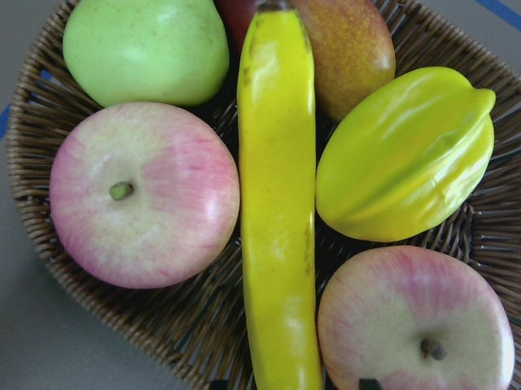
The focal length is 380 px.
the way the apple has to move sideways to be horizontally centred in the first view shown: right.
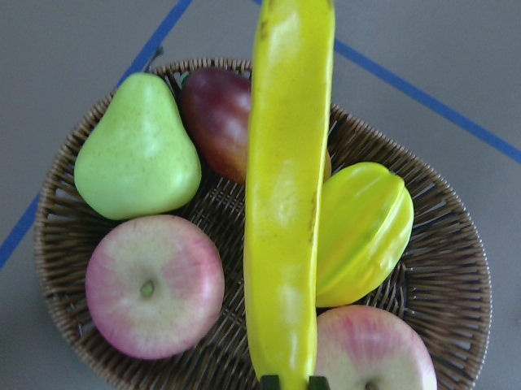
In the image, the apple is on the left.
